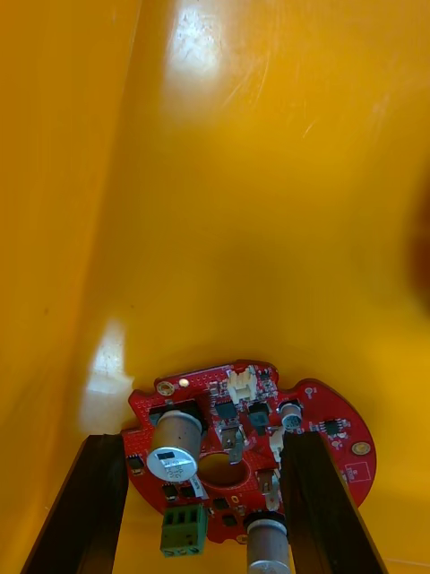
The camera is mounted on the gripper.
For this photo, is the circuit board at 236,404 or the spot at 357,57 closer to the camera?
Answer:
the spot at 357,57
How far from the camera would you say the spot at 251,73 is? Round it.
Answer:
9 centimeters
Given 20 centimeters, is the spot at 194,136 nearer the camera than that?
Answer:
yes
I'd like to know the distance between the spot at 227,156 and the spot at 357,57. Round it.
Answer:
4 centimeters
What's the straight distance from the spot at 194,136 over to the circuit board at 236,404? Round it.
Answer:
8 centimeters
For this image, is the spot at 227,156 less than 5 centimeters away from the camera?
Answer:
no
